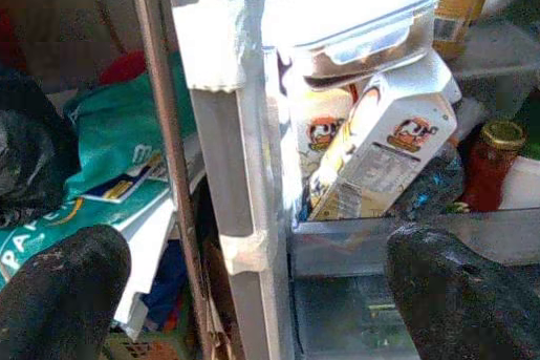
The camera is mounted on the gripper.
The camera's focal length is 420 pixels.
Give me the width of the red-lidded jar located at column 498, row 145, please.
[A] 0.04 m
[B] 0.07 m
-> A
